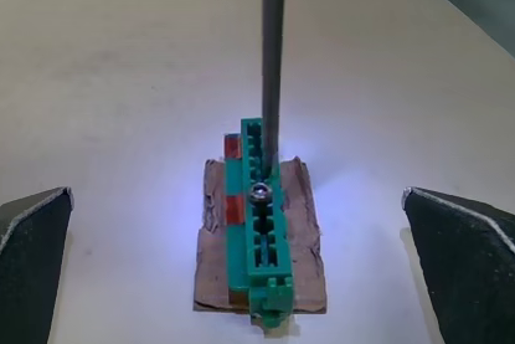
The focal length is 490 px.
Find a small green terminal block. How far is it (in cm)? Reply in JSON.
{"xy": [257, 246], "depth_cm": 9.7}
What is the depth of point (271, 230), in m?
0.101
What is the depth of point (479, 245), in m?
0.076
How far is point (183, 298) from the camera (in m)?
0.105
